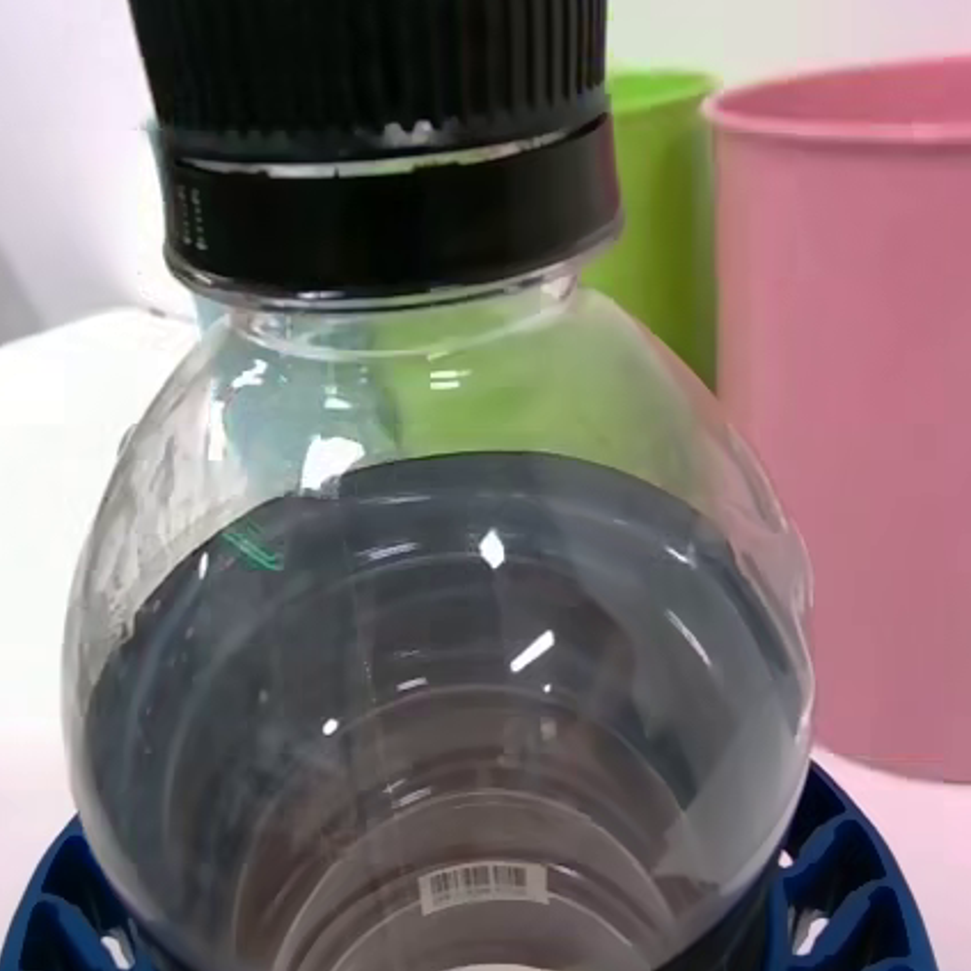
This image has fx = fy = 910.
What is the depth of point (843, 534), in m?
0.295
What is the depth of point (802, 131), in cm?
24.8
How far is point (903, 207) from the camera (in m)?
0.236
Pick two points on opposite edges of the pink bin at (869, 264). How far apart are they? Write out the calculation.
Actual size ≈ 26.3 cm
Opposite edges: (862, 69), (862, 756)
Size in pixels = 756 - 69 = 687 px
